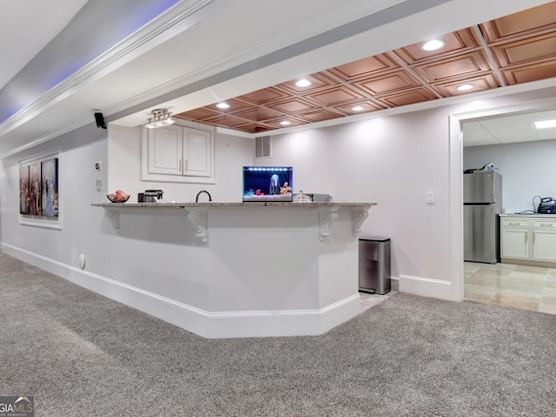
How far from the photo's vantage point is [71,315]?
321 centimetres

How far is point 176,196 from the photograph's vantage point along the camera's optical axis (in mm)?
4571

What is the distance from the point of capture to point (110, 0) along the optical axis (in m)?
2.64

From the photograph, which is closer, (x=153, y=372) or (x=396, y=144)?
(x=153, y=372)

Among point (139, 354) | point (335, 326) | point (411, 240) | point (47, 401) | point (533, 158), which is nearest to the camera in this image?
point (47, 401)

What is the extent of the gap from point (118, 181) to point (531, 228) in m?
6.58

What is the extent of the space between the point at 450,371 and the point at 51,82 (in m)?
4.64

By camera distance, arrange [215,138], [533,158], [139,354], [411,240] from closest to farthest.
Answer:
[139,354], [411,240], [215,138], [533,158]

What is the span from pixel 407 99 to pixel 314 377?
3072 millimetres

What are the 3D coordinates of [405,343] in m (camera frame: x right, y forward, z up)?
(0.96, 2.50, -1.02)

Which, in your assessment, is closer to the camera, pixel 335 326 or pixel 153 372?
pixel 153 372

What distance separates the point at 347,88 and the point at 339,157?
1355mm

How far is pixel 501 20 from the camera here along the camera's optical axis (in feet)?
6.85

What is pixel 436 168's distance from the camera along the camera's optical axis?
376 centimetres

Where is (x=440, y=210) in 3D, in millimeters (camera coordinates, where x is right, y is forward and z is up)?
(1840, 3742, -23)

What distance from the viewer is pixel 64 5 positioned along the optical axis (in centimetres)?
293

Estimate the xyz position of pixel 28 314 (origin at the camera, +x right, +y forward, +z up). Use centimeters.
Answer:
(-239, 325, -102)

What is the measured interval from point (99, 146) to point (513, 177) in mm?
7248

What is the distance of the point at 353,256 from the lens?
3.18 meters

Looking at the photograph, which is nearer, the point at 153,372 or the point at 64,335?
the point at 153,372

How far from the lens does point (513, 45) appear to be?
7.88ft

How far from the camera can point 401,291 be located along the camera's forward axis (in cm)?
401

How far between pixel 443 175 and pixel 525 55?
1.41 metres
